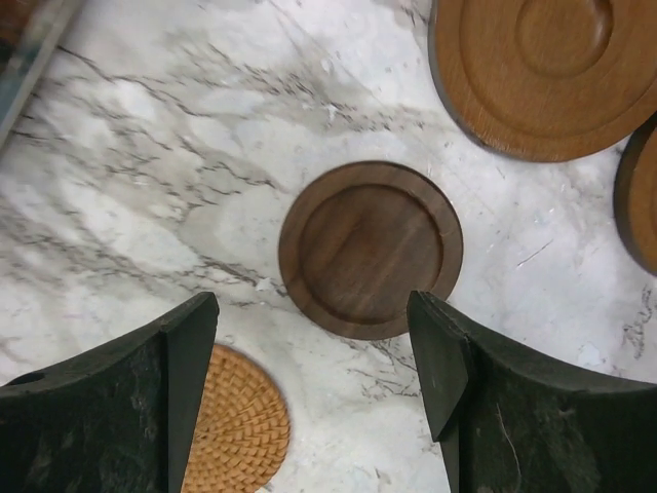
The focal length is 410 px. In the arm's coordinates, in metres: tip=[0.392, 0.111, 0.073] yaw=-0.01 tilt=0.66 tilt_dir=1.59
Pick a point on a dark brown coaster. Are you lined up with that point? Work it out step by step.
Dark brown coaster: at (371, 235)
Going straight down, the gripper lands at: (316, 262)
Offset right in the picture ≈ 0.026 m
Offset up in the picture ≈ 0.013 m
Picture right, in the arm's axes = (cos(yaw), sin(yaw)) = (cos(-0.01), sin(-0.01)) = (1.000, -0.010)
Picture up, in the arm's axes = (-sin(yaw), cos(yaw)) = (0.010, 1.000)
Move = offset right * picture right + offset up * picture up = 0.026 * (1.000, -0.010) + 0.013 * (0.010, 1.000) = (0.026, 0.013) m
Goal = tip + move = (0.392, 0.111) + (0.026, 0.013) = (0.418, 0.124) m
Length of the move = sqrt(0.026^2 + 0.013^2) = 0.029 m
Lined up (within 0.02 m)? 0.029 >= 0.02, so no
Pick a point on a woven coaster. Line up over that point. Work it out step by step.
Woven coaster: at (240, 442)
Going straight down, the gripper lands at: (316, 262)
Offset right in the picture ≈ -0.044 m
Offset up in the picture ≈ -0.105 m
Picture right, in the arm's axes = (cos(yaw), sin(yaw)) = (cos(-0.01), sin(-0.01)) = (1.000, -0.010)
Picture up, in the arm's axes = (-sin(yaw), cos(yaw)) = (0.010, 1.000)
Move = offset right * picture right + offset up * picture up = -0.044 * (1.000, -0.010) + (-0.105) * (0.010, 1.000) = (-0.045, -0.105) m
Goal = tip + move = (0.392, 0.111) + (-0.045, -0.105) = (0.347, 0.006) m
Length of the move = sqrt((-0.045)^2 + (-0.105)^2) = 0.114 m
Already lined up (within 0.02 m)? 0.114 >= 0.02, so no
